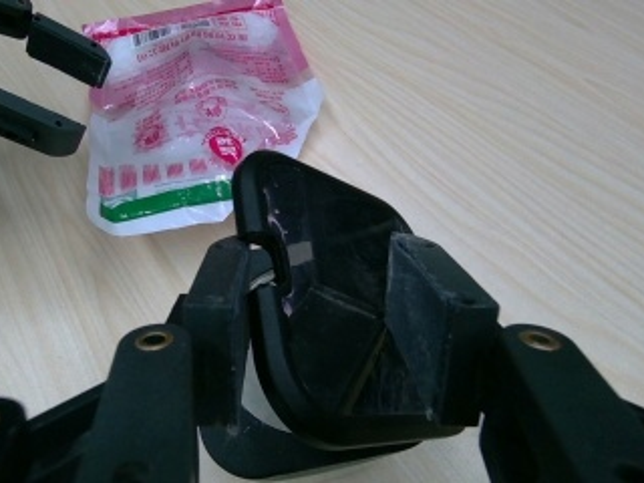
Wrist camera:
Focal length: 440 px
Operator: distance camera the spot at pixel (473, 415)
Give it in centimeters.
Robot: About 7.9 cm
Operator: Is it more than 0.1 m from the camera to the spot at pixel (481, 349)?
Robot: No
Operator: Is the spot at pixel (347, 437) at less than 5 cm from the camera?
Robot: No
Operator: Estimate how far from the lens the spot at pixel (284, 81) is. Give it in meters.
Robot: About 0.303 m
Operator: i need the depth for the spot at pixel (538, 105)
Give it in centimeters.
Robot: About 32.5 cm
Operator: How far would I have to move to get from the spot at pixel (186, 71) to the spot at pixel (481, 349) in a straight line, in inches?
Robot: About 10.4 in
